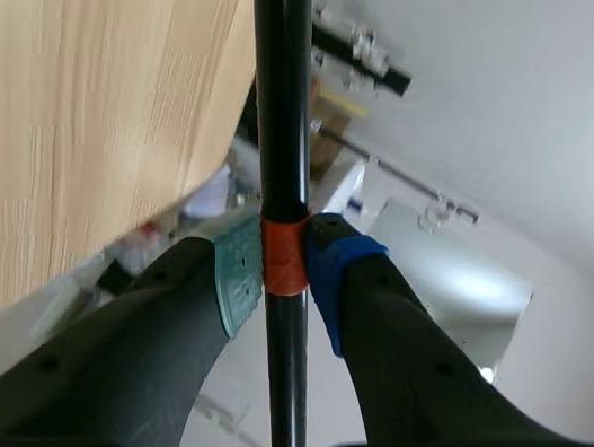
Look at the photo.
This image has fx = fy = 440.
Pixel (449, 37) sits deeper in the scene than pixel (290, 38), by 1.41 meters.
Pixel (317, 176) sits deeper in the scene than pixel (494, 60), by 0.81 meters.
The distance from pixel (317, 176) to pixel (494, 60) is 1.05 meters.
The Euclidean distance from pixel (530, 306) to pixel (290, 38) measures 2.53 meters.
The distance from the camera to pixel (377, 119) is 2.20 meters.
